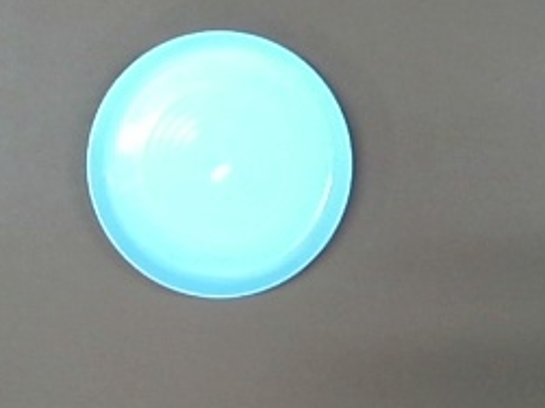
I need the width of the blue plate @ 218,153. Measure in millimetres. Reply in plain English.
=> The physical width of the blue plate @ 218,153 comes out to 185 mm.
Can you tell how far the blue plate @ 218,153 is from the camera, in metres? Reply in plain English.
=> Looking through the camera, the blue plate @ 218,153 is about 0.601 m away.
